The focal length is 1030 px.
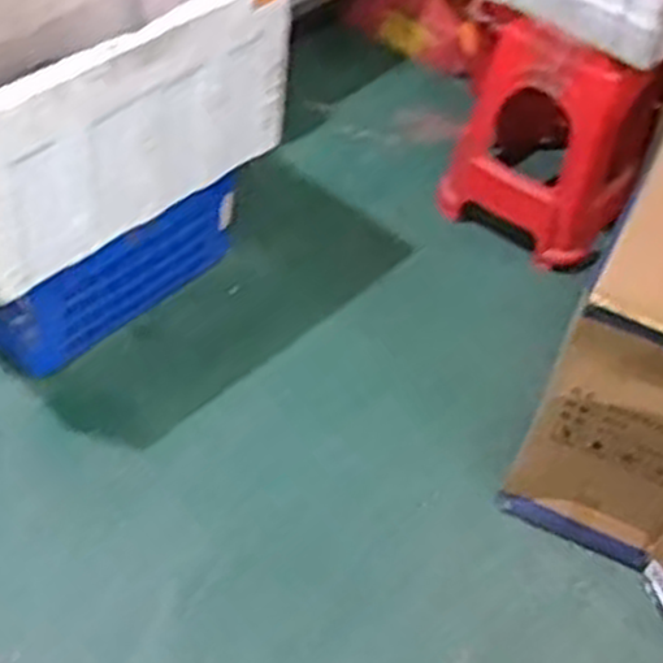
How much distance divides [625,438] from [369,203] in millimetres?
1055

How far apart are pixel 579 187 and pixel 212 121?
727 millimetres

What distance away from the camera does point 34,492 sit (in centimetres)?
171.6

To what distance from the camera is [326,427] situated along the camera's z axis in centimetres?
181.4

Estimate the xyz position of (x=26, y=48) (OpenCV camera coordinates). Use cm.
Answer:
(-54.5, -49.7, 190.2)

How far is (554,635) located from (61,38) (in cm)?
138.9

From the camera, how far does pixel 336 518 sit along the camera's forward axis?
5.654 feet

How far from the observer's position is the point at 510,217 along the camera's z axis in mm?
2186

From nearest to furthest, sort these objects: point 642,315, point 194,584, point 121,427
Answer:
point 642,315, point 194,584, point 121,427

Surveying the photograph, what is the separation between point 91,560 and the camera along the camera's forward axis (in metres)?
1.65

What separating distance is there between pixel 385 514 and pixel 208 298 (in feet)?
1.91

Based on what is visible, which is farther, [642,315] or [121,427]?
[121,427]

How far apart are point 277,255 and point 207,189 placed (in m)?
0.21

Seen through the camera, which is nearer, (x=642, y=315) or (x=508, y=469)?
(x=642, y=315)

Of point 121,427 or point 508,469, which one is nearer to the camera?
point 508,469

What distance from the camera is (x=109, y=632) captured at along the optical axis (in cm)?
155.5

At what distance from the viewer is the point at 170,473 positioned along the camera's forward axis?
1738 mm

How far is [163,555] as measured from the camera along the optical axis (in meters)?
1.65

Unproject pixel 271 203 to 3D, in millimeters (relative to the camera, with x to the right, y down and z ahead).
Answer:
(-119, -245, 2058)

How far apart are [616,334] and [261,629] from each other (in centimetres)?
71.3

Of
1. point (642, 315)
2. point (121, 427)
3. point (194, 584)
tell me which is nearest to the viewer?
point (642, 315)

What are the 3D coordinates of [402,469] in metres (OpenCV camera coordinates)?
(0.126, 0.247, 1.808)

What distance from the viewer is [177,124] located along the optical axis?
5.705ft
